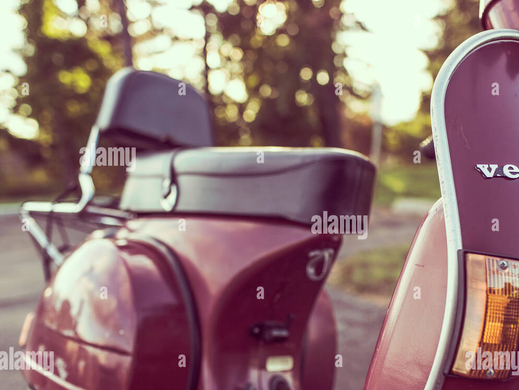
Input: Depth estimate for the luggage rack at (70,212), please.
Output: 58.1 in
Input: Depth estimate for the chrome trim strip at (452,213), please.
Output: 32.7 in
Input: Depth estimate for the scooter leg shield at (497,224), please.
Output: 32.8 in
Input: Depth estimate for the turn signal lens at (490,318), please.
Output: 31.7 in
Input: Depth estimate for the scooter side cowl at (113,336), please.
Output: 47.3 in
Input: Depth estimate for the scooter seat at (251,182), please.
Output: 49.8 in
